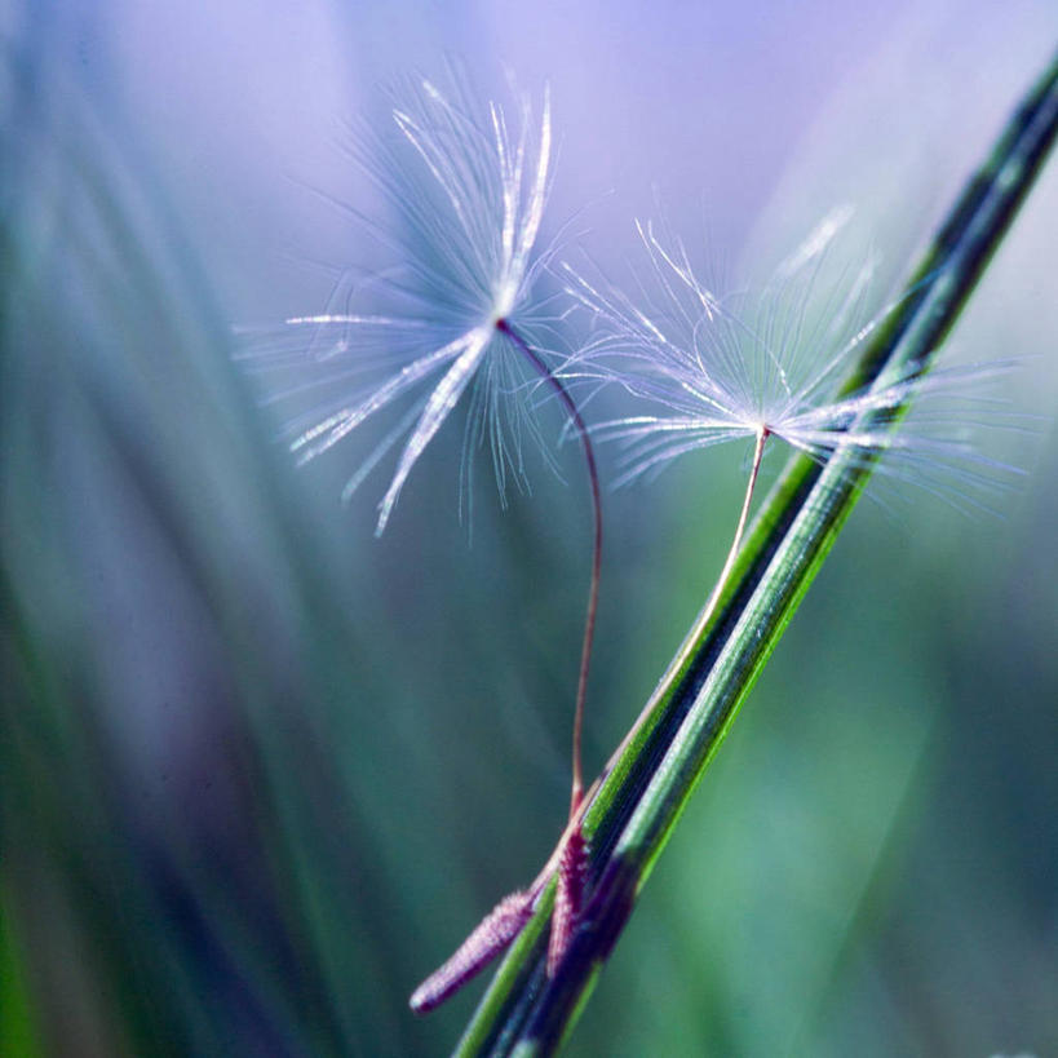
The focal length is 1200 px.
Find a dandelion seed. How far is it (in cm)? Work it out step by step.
Location: (452, 352)
Edges: (433, 87), (504, 946)
Size in pixels = sqrt((504 - 433)^2 + (946 - 87)^2) = 862 px
Actual size: about 1.8 cm
Distance = focal length * actual size / size in pixels = 1200 * 1.8 / 862 = 2.5 cm
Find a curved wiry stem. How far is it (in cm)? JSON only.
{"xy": [597, 548], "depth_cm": 1.9}
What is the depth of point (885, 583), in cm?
3.5
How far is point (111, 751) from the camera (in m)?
0.03
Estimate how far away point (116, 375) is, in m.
0.03
